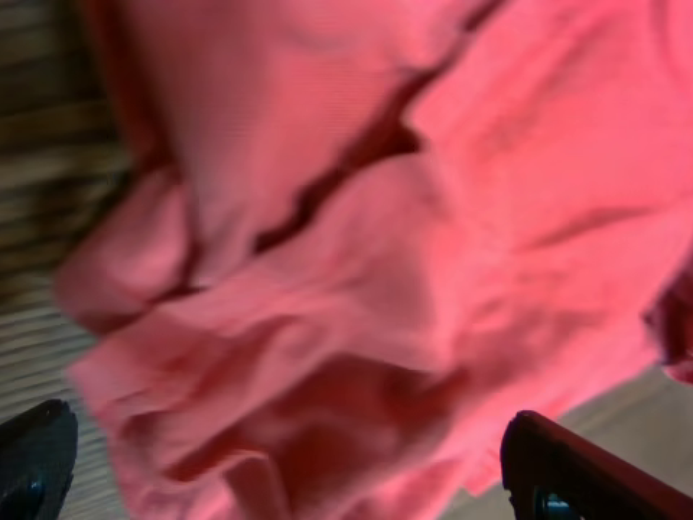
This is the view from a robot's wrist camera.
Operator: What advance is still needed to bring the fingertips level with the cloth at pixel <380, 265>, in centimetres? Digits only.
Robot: 2.1
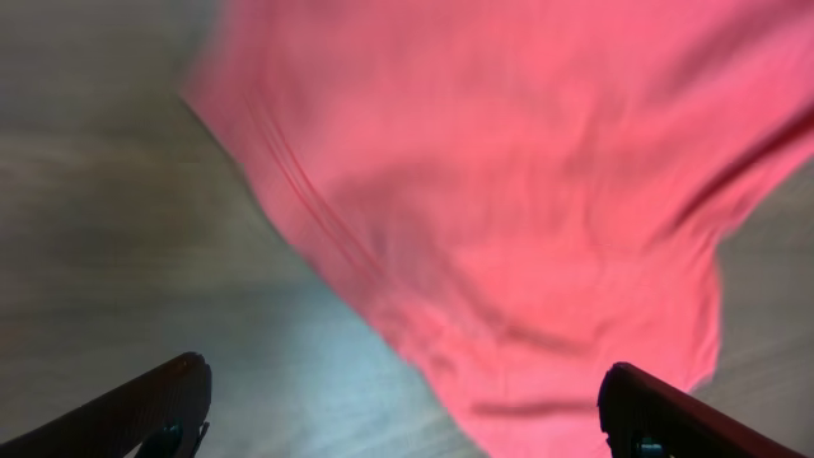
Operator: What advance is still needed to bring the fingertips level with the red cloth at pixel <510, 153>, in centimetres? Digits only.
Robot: 13.7
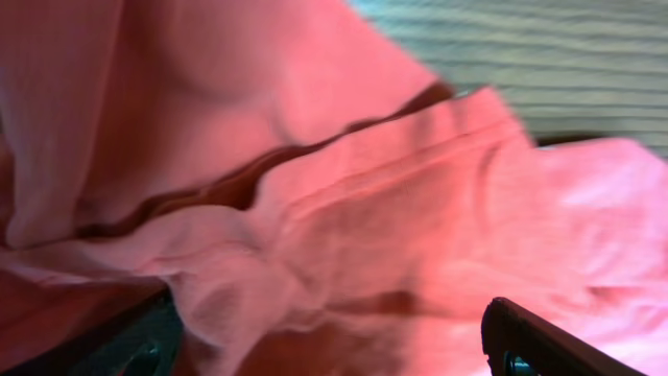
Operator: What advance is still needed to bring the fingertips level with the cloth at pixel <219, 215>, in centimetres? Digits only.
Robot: 2.3
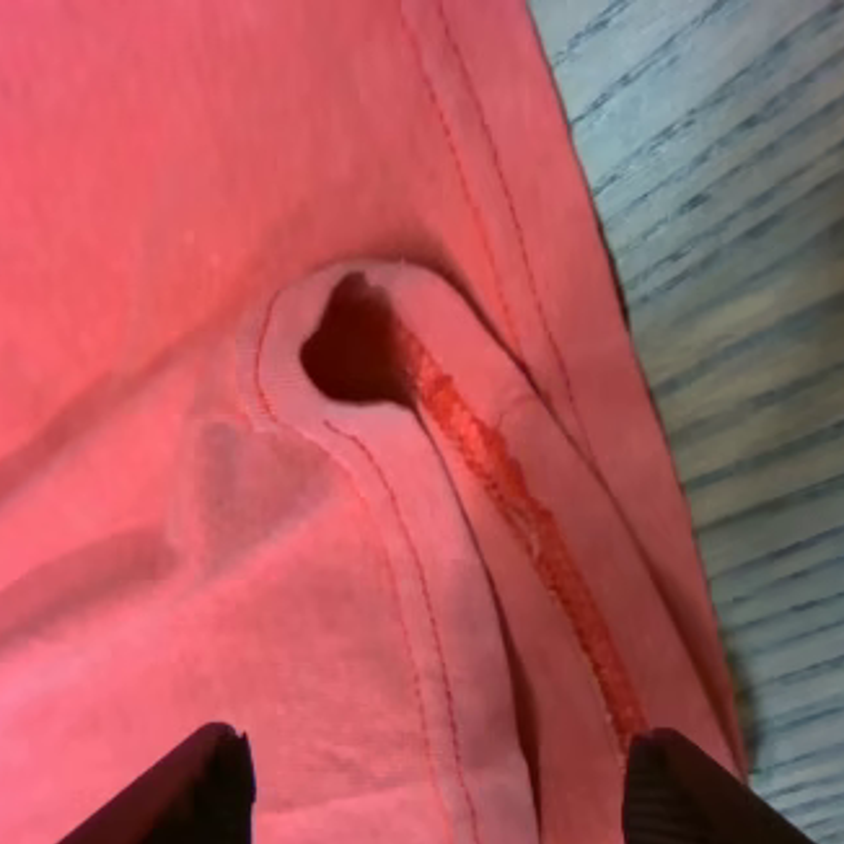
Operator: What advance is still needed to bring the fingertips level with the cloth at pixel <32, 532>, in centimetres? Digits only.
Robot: 9.9
